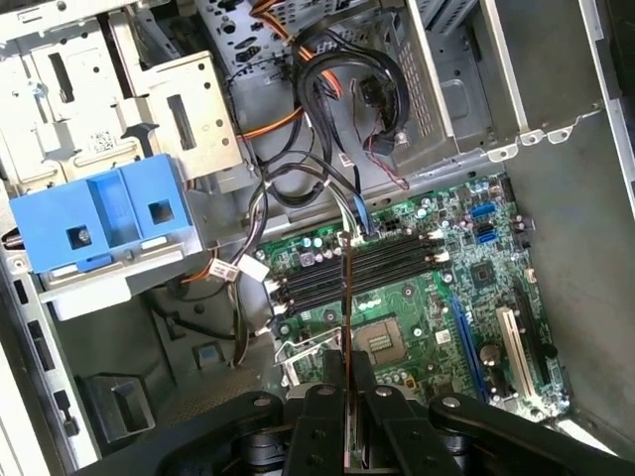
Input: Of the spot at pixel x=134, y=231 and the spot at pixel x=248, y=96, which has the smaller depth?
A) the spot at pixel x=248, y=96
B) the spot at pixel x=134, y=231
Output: B
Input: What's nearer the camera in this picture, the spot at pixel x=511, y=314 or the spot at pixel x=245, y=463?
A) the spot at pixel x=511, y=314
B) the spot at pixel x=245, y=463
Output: B
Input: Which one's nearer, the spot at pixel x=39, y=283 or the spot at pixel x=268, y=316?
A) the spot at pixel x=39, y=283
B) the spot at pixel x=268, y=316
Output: A
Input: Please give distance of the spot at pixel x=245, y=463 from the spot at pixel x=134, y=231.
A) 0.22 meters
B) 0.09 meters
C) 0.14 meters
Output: C
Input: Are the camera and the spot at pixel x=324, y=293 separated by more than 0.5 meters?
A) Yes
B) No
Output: B
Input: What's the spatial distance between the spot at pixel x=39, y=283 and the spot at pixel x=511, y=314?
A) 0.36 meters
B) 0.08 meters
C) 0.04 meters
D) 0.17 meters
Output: A
